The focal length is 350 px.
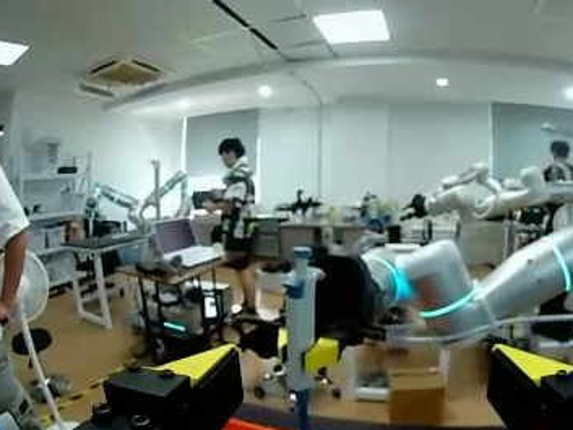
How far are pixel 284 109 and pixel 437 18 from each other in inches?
125.45

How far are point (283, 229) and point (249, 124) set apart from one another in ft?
7.306

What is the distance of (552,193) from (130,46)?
370.3cm

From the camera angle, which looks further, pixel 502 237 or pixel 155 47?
pixel 502 237

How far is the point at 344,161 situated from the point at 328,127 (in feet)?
1.924

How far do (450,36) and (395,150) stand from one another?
227.0cm

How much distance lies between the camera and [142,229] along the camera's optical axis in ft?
8.779

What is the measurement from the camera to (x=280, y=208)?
457.7 centimetres

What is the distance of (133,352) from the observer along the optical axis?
7.682 ft

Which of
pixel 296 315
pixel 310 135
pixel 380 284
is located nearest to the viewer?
pixel 296 315

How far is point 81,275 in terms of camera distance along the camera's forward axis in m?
3.597

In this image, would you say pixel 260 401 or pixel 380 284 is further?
pixel 260 401

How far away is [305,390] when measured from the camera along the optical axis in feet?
1.073

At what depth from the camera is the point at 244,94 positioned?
15.333ft

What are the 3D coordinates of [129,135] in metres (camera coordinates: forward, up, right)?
(5.282, 1.310, -2.702)

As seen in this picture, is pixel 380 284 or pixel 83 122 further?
pixel 83 122

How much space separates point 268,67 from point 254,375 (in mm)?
3237

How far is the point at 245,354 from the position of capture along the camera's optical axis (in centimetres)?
239.0

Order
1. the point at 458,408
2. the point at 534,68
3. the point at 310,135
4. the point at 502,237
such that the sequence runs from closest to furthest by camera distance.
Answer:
1. the point at 458,408
2. the point at 534,68
3. the point at 502,237
4. the point at 310,135

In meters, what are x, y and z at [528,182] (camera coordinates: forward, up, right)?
(1.217, 0.151, 1.028)

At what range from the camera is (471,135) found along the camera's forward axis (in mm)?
4415

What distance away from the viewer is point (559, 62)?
2.603 m

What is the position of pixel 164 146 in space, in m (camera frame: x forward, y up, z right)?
(6.078, 1.246, -2.307)
